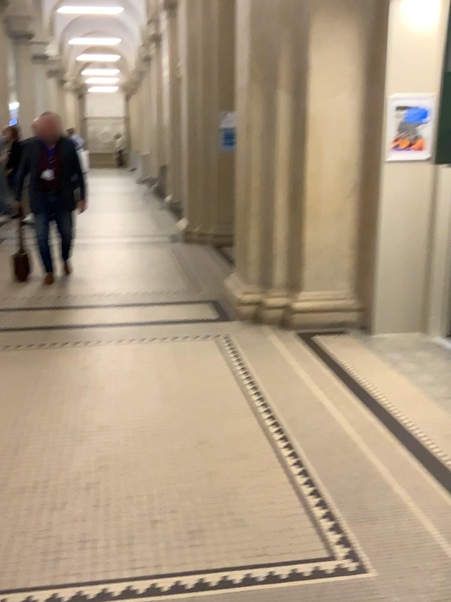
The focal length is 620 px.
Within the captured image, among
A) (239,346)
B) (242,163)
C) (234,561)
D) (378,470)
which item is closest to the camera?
(234,561)

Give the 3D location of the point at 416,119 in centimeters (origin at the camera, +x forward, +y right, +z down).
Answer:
(430, 134, -126)

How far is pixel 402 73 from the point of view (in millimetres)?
4318

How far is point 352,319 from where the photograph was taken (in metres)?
4.84

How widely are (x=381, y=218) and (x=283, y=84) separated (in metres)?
1.24

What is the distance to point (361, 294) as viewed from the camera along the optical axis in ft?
15.8

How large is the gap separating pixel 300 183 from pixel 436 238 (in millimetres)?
1085

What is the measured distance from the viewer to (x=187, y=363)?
4.04 metres

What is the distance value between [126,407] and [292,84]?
8.84 ft

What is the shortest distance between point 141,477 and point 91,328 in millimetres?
2152

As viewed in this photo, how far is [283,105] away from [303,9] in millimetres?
686

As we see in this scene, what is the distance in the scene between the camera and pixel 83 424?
10.5ft

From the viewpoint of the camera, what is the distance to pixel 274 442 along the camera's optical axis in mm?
3038

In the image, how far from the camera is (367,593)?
6.74ft

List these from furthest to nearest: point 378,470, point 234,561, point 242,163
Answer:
point 242,163 → point 378,470 → point 234,561

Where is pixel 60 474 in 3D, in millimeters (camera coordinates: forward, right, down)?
(2732, -728, 760)

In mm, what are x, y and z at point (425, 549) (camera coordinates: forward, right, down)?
(2271, 715, 888)

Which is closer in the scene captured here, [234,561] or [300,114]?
[234,561]

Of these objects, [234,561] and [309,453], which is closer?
[234,561]

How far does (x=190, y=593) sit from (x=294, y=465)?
91 centimetres

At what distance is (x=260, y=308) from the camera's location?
4950 mm

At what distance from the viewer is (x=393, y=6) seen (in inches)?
167
